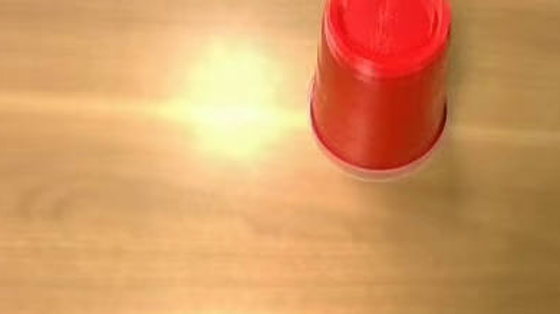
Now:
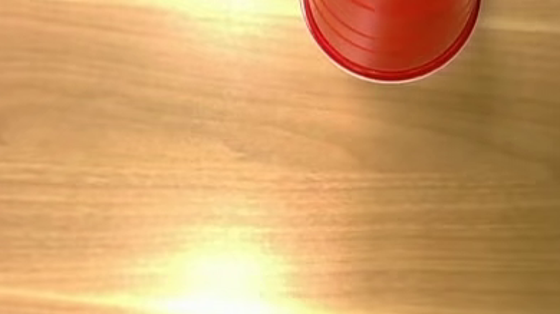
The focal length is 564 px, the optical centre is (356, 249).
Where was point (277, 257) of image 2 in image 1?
out of view
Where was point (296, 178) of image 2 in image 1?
[303, 249]
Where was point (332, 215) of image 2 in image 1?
[332, 279]
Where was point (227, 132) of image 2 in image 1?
[247, 212]
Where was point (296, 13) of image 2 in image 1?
[305, 122]
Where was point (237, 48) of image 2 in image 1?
[258, 147]
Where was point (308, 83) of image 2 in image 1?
[313, 174]
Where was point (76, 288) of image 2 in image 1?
out of view
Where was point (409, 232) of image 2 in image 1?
[397, 293]
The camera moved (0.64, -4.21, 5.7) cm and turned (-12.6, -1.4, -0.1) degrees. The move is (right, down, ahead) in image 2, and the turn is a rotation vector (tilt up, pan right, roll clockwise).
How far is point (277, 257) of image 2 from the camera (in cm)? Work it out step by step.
Same point in image 1: out of view, so can't triangulate
Estimated depth ≈ 30.4 cm
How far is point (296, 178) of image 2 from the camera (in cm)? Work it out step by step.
Same point in image 1: (303, 249)
Lens distortion: small
With the camera's turn undone = (303, 249) rotated by (12.6, 1.4, 0.1) degrees = (316, 123)
Parallax in y = 123 - 178 = -55 px
Pixels from centre = 123 - 249 = -126 px
Depth = (focal length · move down - pixels from centre · move ahead) / parallax = (564 · (-4.21) - (-126) · 5.7) / (-55) = (-2374.44 - (-718.2)) / (-55) = -1656.24 / (-55) = 30.1 cm
